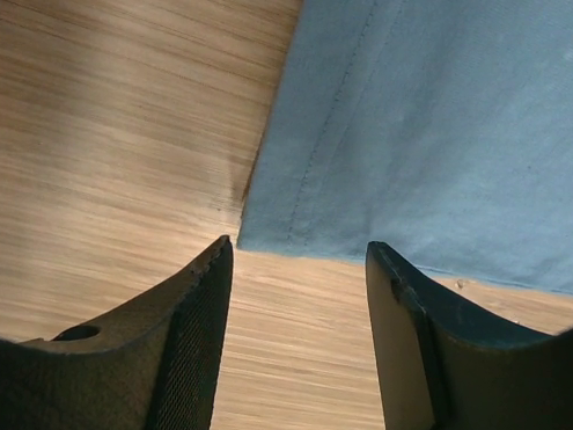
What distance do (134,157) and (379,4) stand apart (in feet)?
0.275

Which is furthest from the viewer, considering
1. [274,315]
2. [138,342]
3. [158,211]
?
[274,315]

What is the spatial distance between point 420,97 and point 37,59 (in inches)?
3.98

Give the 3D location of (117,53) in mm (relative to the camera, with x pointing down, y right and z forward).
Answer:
(-41, -43, 116)

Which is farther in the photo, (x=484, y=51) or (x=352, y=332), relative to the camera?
(x=352, y=332)

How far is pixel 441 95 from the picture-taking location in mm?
120

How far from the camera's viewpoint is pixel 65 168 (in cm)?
14.5

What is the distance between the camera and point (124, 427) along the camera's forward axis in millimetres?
63

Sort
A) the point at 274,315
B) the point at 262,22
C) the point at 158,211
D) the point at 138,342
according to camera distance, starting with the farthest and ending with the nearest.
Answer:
the point at 274,315 → the point at 158,211 → the point at 262,22 → the point at 138,342

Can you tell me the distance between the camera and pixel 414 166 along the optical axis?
13.8 cm

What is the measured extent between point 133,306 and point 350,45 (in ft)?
0.258

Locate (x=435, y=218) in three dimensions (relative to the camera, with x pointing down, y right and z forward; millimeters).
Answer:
(1, 52, 155)

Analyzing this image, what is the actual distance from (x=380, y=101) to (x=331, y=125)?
0.015m

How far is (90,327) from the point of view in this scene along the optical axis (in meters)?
0.084

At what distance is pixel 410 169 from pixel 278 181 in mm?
42

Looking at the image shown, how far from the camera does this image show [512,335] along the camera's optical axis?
7.2 cm

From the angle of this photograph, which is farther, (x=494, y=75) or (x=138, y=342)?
(x=494, y=75)

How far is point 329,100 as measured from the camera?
0.403 ft

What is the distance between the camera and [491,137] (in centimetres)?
12.9

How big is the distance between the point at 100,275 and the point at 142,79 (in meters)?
0.095

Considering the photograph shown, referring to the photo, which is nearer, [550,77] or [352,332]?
[550,77]

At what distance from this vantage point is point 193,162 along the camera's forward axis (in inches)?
5.57

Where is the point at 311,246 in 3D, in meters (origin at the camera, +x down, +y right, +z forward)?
(0.011, 0.010, 0.167)
